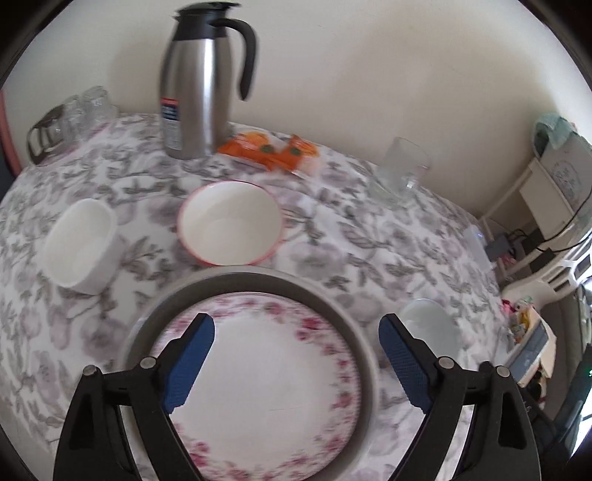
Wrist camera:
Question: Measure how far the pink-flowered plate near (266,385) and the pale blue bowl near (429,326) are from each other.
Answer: 0.216 m.

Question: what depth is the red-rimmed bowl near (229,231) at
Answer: 0.285 m.

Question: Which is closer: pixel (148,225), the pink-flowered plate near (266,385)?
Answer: The pink-flowered plate near (266,385).

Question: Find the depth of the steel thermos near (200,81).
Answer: 0.237 m.

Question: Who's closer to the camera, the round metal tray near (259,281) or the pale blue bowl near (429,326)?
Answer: The round metal tray.

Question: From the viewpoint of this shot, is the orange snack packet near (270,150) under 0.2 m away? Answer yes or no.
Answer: No.

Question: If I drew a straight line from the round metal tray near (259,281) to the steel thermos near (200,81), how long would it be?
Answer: 0.295 m.

